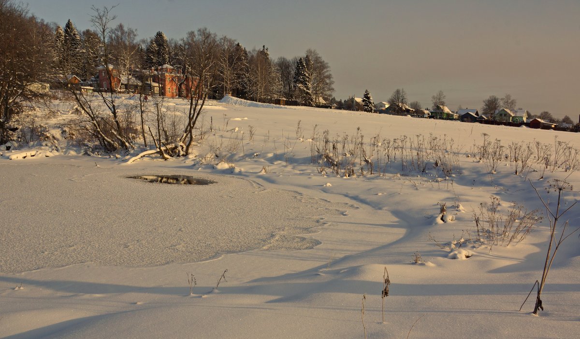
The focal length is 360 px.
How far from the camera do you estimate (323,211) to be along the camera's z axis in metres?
5.85

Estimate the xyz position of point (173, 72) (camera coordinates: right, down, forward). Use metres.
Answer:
(-3.62, -3.03, 11.16)

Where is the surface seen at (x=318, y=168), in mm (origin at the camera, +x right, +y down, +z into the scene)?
(776, -39, 9703)

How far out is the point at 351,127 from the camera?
17422 millimetres

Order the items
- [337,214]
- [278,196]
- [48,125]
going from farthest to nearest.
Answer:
[48,125], [278,196], [337,214]

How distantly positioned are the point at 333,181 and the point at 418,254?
4.71m

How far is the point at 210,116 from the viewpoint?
18750mm

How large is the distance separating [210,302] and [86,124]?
39.3 feet

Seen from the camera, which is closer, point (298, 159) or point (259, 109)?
point (298, 159)

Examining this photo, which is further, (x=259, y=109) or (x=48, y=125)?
(x=259, y=109)

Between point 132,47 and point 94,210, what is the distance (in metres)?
6.78

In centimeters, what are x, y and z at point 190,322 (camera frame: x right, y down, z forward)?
(-64, 97, 229)

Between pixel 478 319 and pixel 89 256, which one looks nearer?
pixel 478 319

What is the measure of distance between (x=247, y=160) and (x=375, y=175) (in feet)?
13.0

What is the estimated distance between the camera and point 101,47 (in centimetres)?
1031

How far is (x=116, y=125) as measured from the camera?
12.2m

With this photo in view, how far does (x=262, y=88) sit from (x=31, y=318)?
4777cm

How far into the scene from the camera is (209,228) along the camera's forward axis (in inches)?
187

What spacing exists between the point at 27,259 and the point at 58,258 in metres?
0.28

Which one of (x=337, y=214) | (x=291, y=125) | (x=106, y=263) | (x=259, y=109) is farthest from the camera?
(x=259, y=109)

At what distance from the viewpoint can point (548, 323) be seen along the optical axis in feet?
7.07

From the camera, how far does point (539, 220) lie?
482cm

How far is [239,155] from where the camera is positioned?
452 inches
